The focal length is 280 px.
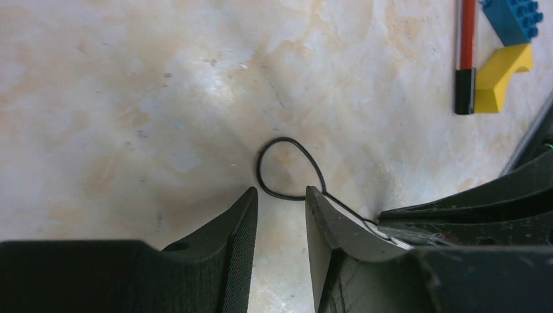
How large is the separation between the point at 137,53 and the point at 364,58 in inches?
5.28

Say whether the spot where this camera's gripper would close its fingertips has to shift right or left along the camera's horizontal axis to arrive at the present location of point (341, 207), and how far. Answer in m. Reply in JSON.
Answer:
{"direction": "right", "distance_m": 0.040}

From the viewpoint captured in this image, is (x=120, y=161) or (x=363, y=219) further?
(x=363, y=219)

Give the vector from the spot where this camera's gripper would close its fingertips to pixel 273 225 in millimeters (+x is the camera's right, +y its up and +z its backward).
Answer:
(-4, -21, -13)

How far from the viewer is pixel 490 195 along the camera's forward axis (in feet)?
0.47

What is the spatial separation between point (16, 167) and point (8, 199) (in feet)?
0.04

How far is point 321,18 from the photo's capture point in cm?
16.2

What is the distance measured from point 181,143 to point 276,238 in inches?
3.05

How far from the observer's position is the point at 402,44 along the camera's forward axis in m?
0.20

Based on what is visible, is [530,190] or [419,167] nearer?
[530,190]

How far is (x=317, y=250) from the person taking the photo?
10.0 cm

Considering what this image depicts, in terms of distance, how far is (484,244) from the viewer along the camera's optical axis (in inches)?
5.34

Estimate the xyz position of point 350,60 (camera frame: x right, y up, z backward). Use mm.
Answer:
(44, 60, -178)

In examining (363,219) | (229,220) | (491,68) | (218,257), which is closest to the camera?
(218,257)

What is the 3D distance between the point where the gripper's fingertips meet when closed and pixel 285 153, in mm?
24

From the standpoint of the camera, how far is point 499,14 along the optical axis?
0.25 m

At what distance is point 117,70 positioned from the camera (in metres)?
0.11

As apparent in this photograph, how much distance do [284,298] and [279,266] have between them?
0.076 ft

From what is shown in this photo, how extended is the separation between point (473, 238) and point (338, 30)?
5.39 inches

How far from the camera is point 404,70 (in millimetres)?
206

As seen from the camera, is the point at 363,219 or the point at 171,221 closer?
the point at 171,221

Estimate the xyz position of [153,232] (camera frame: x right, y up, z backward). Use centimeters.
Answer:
(-5.8, -3.5, -12.8)

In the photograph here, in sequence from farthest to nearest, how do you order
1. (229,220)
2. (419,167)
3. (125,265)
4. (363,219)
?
(419,167), (363,219), (229,220), (125,265)

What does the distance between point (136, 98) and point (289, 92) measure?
7.7cm

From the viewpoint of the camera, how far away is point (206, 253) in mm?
65

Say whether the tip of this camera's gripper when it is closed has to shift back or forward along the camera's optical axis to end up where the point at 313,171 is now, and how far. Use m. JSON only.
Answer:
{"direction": "forward", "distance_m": 0.024}

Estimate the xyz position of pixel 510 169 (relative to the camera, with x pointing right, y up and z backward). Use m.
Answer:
(0.267, -0.015, -0.323)
